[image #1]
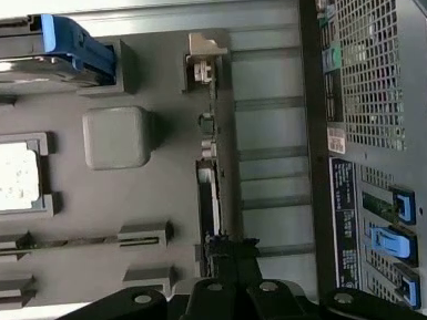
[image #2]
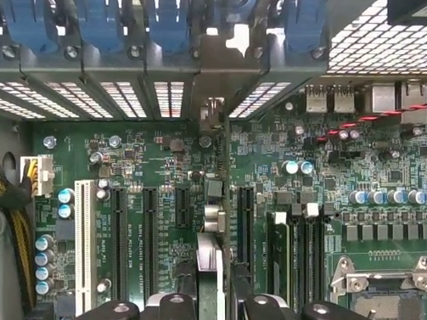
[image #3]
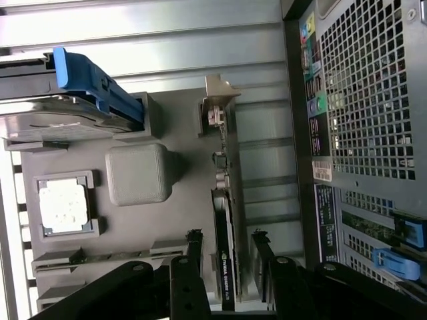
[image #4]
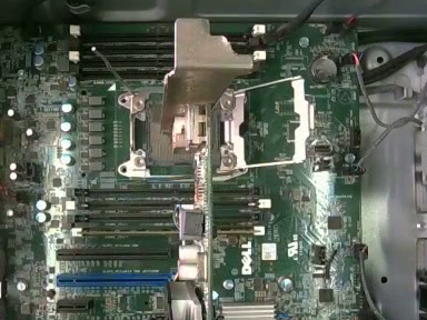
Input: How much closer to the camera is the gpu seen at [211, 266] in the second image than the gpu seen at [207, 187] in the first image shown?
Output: 13.0 cm
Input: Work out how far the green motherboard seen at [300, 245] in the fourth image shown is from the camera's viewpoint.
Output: 35.2 cm
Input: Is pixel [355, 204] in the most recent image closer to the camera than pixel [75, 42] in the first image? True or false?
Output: False
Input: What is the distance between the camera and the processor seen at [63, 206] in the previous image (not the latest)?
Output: 24.8 cm
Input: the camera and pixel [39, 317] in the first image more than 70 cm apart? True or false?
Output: False
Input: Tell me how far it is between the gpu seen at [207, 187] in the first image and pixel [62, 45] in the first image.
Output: 12.5 cm
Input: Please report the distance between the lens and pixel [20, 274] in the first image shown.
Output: 34.8 cm
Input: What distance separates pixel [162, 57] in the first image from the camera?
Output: 33.6 cm
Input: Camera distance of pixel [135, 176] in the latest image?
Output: 34.4 cm
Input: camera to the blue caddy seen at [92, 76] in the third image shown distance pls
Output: 11.8 cm
